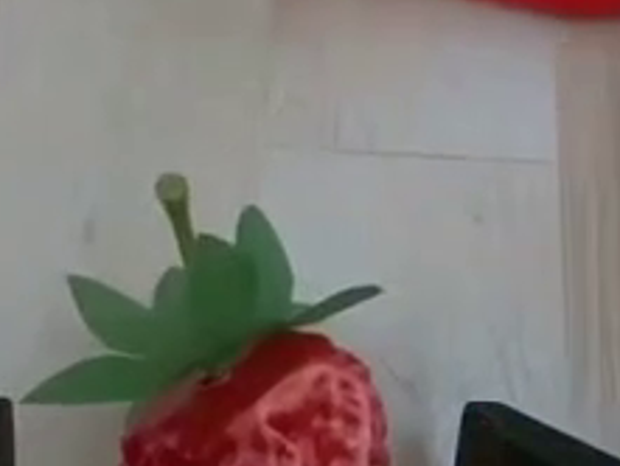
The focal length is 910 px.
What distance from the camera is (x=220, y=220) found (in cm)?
13.4

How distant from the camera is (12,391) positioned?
12.2cm

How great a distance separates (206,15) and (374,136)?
0.108 feet

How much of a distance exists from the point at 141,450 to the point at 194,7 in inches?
2.94

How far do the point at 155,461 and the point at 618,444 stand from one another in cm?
6.5

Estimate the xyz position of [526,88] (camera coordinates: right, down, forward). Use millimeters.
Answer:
(32, -22, 146)

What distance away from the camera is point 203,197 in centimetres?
13.5

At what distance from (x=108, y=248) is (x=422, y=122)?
51 mm

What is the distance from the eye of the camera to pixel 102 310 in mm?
127

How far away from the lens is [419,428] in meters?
0.127

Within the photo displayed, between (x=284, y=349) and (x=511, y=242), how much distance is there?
46mm

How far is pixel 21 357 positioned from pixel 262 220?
0.040 meters

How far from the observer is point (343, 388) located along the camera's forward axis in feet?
0.339

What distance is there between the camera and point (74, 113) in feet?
0.450

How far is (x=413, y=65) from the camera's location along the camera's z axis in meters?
0.146

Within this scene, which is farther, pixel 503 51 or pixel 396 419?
pixel 503 51

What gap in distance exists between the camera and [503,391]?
0.130 m

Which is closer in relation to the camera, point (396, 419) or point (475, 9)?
point (396, 419)

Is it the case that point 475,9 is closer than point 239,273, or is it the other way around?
point 239,273

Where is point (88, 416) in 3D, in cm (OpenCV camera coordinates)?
(-3.1, 2.5, 12.2)

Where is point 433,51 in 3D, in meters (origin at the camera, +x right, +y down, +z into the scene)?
(0.018, -0.028, 0.147)
